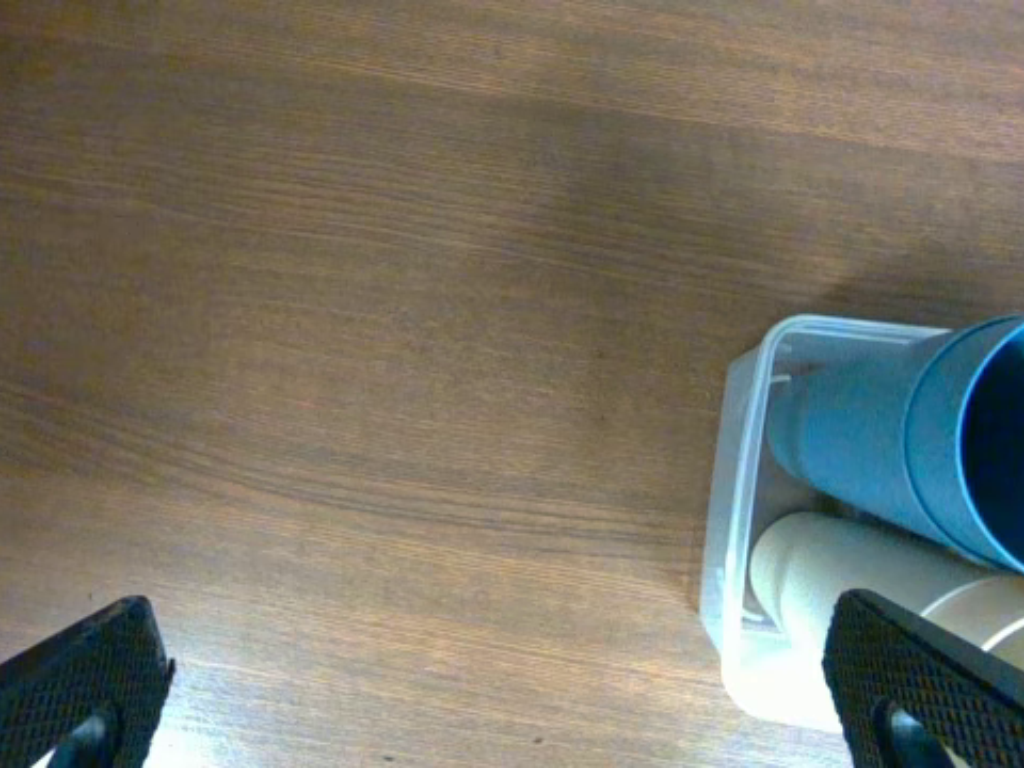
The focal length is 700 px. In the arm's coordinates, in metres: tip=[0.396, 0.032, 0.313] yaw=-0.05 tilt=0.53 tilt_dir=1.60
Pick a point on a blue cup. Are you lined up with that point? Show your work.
Blue cup: pixel (997, 436)
Spot straight below the gripper: (524, 482)
Offset right in the picture ≈ 0.205 m
Offset up in the picture ≈ 0.030 m
Picture right, in the arm's axes = (cos(yaw), sin(yaw)) = (cos(-0.05), sin(-0.05)) = (0.999, -0.050)
Picture up, in the arm's axes = (-sin(yaw), cos(yaw)) = (0.050, 0.999)
Move = offset right · picture right + offset up · picture up = 0.205 · (0.999, -0.050) + 0.030 · (0.050, 0.999) = (0.206, 0.020) m
Target = tip + move = (0.396, 0.032) + (0.206, 0.020) = (0.602, 0.052) m
Length of the move = √(0.206² + 0.020²) = 0.207 m
Lined up (within 0.02 m)? 0.207 ≥ 0.02, so no
